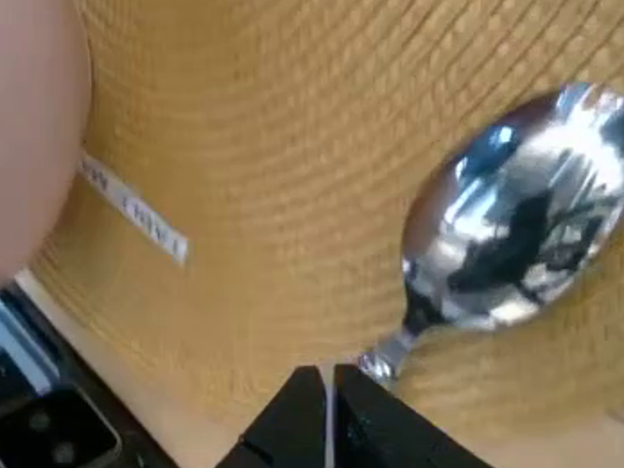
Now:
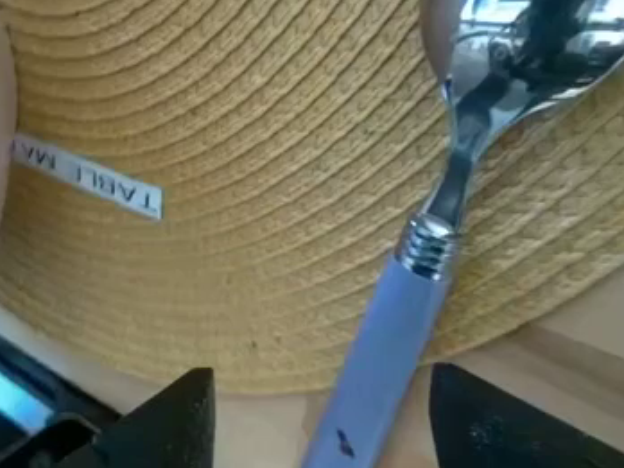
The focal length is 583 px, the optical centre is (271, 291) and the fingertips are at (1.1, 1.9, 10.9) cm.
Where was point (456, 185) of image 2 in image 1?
[408, 334]
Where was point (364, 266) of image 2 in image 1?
[330, 361]
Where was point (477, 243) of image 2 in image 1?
[411, 380]
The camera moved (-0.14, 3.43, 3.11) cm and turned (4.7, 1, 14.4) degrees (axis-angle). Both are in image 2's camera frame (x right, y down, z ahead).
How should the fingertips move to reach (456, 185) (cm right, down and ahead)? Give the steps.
Same point in image 1: (408, 334)
Lens distortion: small
Without the rotation = (408, 334) rotated by (-4.7, -1, -14.4) degrees = (411, 347)
Parallax in y = 347 - 185 = 162 px
Pixels from centre = 347 - 291 = 56 px
Depth = (focal length × move down - pixels from centre × move ahead) / parallax = (583 × 3.43 - 56 × 3.11) / 162 = (1999.69 - 174.16) / 162 = 1825.53 / 162 = 11.3 cm
Right of the camera = (x - centre x) × depth / focal length = (456 - 271) × 11.3 / 583 = 3.6 cm
Down from the camera = (y - centre y) × depth / focal length = (185 - 291) × 11.3 / 583 = -2.1 cm
From the fingertips = (right, down, depth) - fingertips = (3.6, -2.1, 11.3) - (1.1, 1.9, 10.9) = (2.5, -4.0, 0.4) cm
Between the fingers? no
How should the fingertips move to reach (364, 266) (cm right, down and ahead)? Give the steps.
Same point in image 1: (330, 361)
Lens distortion: small
Without the rotation = (330, 361) rotated by (-4.7, -1, -14.4) degrees = (342, 394)
Parallax in y = 394 - 266 = 128 px
Pixels from centre = 394 - 291 = 103 px
Depth = (focal length × move down - pixels from centre × move ahead) / parallax = (583 × 3.43 - 103 × 3.11) / 128 = (1999.69 - 320.33) / 128 = 1679.36 / 128 = 13.1 cm
Right of the camera = (x - centre x) × depth / focal length = (364 - 271) × 13.1 / 583 = 2.1 cm
Down from the camera = (y - centre y) × depth / focal length = (266 - 291) × 13.1 / 583 = -0.6 cm
From the fingertips = (right, down, depth) - fingertips = (2.1, -0.6, 13.1) - (1.1, 1.9, 10.9) = (1.0, -2.5, 2.2) cm
Between the fingers? no
